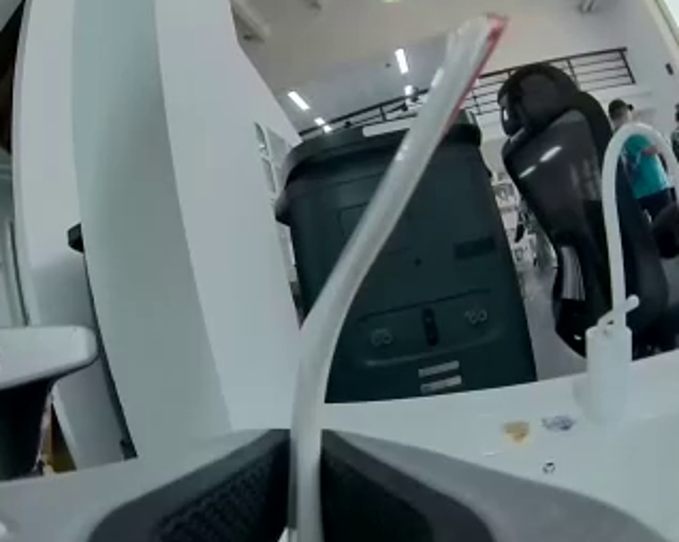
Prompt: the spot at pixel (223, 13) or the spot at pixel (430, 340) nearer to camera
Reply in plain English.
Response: The spot at pixel (223, 13) is closest.

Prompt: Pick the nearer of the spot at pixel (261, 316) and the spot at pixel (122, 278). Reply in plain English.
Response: The closer one is the spot at pixel (122, 278).

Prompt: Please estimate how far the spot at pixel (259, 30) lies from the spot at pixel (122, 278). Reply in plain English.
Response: Roughly 6.251 m in a straight line.

